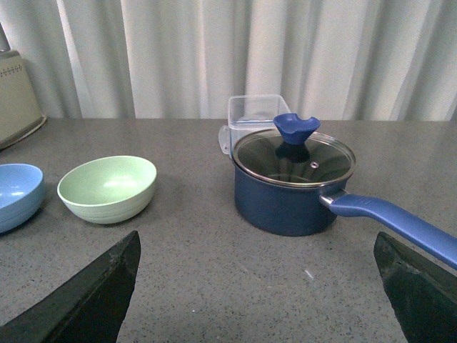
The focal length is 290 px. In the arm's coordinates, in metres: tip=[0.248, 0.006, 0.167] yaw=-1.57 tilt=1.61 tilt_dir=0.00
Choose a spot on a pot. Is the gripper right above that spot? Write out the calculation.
Pot: at (302, 207)
Where the gripper would land: below the image
Offset right in the image ≈ 0.077 m
Offset up in the image ≈ 0.209 m
Image right, in the arm's axes = (cos(yaw), sin(yaw)) = (cos(-1.57), sin(-1.57)) = (0.001, -1.000)
Image up, in the arm's axes = (-sin(yaw), cos(yaw)) = (1.000, 0.001)
Move = offset right · image right + offset up · image up = 0.077 · (0.001, -1.000) + 0.209 · (1.000, 0.001) = (0.209, -0.077) m
New position = tip + move = (0.248, 0.006) + (0.209, -0.077) = (0.457, -0.071) m
Length of the move = √(0.209² + (-0.077)²) = 0.223 m
Lined up (within 0.02 m)? 0.223 ≥ 0.02, so no
